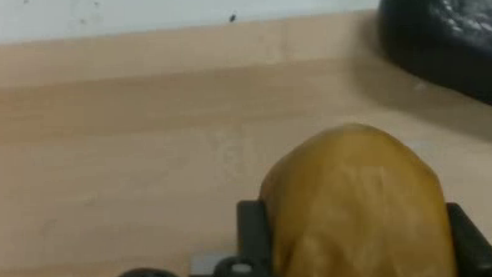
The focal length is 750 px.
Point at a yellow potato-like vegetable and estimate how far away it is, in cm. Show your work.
Location: (364, 250)
Opposite edges: (274, 260), (450, 232)
Span in the image = √((450 − 274)² + (260 − 232)²) = 178 px
Real span ≈ 3.7 cm
Depth = focal length × real span ÷ span in the image = 750 × 3.7 ÷ 178 = 15.6 cm
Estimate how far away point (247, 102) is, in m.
0.291
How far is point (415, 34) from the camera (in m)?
0.260
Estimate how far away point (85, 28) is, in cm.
32.8
